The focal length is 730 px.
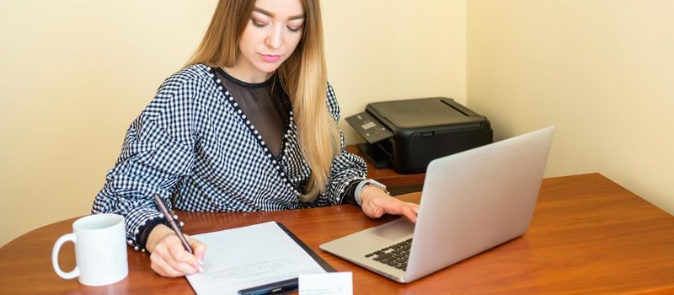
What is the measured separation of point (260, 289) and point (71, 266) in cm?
38

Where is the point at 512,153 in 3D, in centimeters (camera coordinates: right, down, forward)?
(30, 1, 127)

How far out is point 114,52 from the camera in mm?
2455

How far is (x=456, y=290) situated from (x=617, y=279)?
273 millimetres

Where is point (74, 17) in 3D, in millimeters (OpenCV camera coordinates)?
(-863, -428, 2406)

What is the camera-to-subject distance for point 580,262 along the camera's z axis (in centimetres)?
128

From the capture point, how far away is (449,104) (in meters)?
2.53

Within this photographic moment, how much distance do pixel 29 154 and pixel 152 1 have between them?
0.68 meters

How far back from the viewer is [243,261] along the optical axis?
4.24 ft

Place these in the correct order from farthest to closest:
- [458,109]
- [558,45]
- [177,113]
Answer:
1. [458,109]
2. [558,45]
3. [177,113]

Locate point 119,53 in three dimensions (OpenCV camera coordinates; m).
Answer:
(-0.73, -0.32, 2.46)

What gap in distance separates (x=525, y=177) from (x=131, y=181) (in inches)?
30.0

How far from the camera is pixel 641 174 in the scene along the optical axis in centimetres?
171

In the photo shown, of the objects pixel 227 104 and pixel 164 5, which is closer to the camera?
pixel 227 104

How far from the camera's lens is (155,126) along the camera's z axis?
1.52m

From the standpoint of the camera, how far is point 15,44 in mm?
2402

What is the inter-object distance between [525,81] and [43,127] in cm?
160

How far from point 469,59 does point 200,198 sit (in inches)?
51.6

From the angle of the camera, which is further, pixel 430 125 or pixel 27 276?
pixel 430 125

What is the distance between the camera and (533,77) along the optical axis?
215cm

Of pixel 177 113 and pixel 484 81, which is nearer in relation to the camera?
pixel 177 113

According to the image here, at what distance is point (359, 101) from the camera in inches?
105

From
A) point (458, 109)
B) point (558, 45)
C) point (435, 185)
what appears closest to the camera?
point (435, 185)
